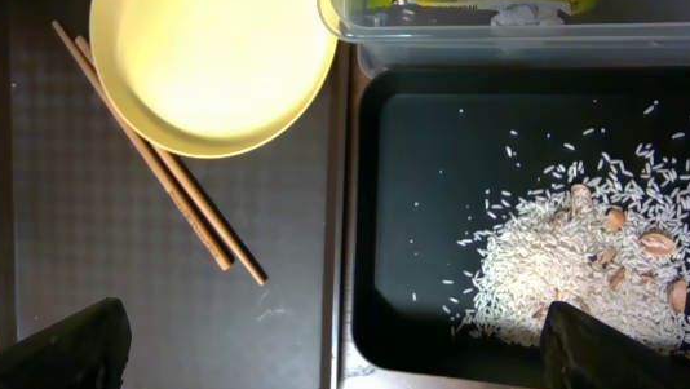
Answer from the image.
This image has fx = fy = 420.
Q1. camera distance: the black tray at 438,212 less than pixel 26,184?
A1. Yes.

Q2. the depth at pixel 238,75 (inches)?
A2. About 11.9 in.

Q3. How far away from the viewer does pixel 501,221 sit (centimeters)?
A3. About 28.3 cm.

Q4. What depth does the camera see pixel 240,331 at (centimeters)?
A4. About 32.1 cm.

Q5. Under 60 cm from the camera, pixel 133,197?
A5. Yes.

